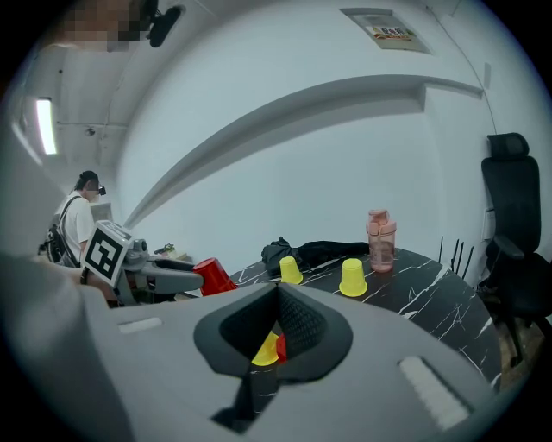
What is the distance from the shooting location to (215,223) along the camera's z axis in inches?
38.95

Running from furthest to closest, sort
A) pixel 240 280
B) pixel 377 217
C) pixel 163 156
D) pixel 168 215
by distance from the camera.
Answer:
1. pixel 168 215
2. pixel 163 156
3. pixel 240 280
4. pixel 377 217

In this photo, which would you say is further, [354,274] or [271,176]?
[271,176]

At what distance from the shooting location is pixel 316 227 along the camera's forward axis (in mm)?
731

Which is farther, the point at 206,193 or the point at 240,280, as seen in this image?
the point at 206,193

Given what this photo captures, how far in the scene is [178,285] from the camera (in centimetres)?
15.4

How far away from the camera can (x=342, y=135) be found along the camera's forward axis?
1.888 ft

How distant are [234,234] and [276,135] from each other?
0.736m

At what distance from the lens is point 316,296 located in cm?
7.5

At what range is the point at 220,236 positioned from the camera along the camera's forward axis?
1003mm

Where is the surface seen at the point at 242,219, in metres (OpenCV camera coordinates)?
(-0.244, 0.005, 0.890)

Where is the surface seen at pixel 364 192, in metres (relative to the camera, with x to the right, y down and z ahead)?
(0.457, -0.138, 0.604)

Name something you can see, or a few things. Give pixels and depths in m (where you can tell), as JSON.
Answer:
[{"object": "person", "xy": [76, 227]}, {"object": "pink bottle", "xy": [378, 229], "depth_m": 0.280}]

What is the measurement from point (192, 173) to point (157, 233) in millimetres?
1275

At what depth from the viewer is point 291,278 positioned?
38.5 centimetres

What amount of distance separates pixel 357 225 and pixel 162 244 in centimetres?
226.1

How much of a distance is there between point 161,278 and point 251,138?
2.791ft

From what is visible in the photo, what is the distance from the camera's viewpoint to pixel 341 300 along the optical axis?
6.7 centimetres
